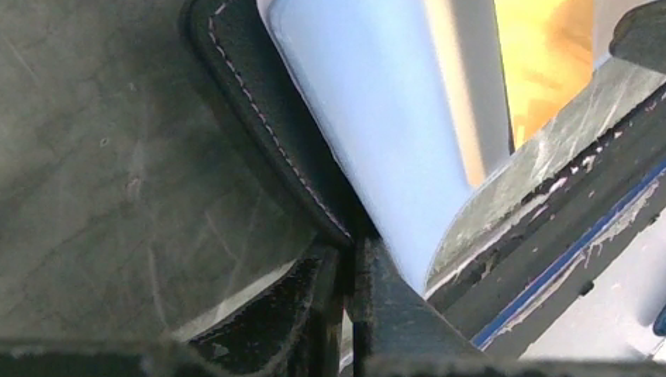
What's the distance from my viewpoint to the point at (361, 17)? Answer in a sentence.
Answer: The point at (361, 17) has a depth from the camera of 11.1 centimeters.
Estimate the camera's range to the point at (596, 4). Answer in a sentence.
Answer: From the viewpoint of this photo, the point at (596, 4) is 16.5 centimeters away.
Report the depth value at the point at (306, 374). Use a full sentence.
Answer: The distance between the camera and the point at (306, 374) comes out to 7.4 centimeters.
how far is the point at (421, 308) from the point at (306, 374) in real life
Answer in a sentence.
Answer: The actual distance between the point at (306, 374) and the point at (421, 308) is close to 2.6 centimeters.
Is the point at (610, 147) further away from the camera than the point at (20, 99)? (Y/N)
Answer: Y
distance camera the point at (421, 308)
Answer in a sentence.
Answer: The distance between the lens and the point at (421, 308) is 9.4 centimeters.
Give me the direct distance from the point at (20, 99) to the point at (361, 17). Answer in a sentence.
Answer: The point at (361, 17) lies at a distance from the point at (20, 99) of about 5.8 centimeters.
For this image, determine the depth of the point at (310, 189). Use a full sentence.
Answer: The distance between the camera and the point at (310, 189) comes out to 12.3 centimeters.
